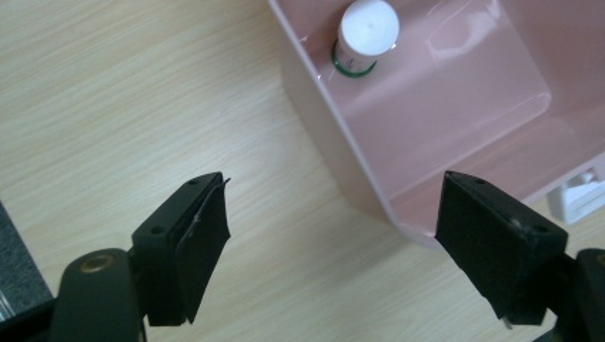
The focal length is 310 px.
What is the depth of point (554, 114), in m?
0.268
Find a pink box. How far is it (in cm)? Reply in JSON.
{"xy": [477, 103], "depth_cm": 27.2}
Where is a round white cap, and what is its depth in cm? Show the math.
Location: (368, 32)
Endpoints: (340, 29), (398, 29)
Size in pixels = 398 - 340 = 58 px
Actual size ≈ 4.0 cm
Depth = focal length × actual size / size in pixels = 310 × 4.0 / 58 = 21.4 cm
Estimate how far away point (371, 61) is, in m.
0.224
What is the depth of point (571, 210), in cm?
16.0
